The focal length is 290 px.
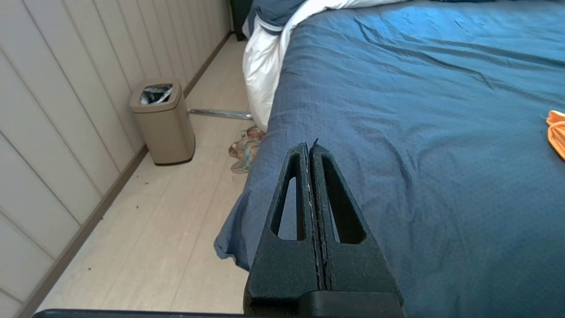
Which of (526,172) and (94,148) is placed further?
(94,148)

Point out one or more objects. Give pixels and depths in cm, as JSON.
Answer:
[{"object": "crumpled cloth", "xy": [244, 150], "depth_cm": 110.2}, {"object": "garment", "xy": [557, 132], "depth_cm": 37.5}]

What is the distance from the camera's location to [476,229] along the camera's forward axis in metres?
0.323

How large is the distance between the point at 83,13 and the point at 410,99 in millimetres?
885

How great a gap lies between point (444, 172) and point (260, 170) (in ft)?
0.760

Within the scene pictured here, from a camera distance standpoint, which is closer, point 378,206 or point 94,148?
point 378,206

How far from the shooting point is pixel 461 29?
663 millimetres

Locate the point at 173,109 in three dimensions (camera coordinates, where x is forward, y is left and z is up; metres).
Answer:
(0.933, 0.354, 0.183)

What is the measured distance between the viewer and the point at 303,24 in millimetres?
732

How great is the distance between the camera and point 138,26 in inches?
39.55

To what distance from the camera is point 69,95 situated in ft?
2.496

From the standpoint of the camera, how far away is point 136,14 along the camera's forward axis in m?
0.990

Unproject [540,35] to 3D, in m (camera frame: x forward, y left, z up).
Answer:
(0.637, -0.589, 0.295)

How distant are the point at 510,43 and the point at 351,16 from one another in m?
0.359

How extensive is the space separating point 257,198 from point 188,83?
1212 mm

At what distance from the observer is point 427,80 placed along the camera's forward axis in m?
0.491

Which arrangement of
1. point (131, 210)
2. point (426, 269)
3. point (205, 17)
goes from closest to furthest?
point (426, 269), point (131, 210), point (205, 17)

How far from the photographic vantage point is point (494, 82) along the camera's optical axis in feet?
1.599
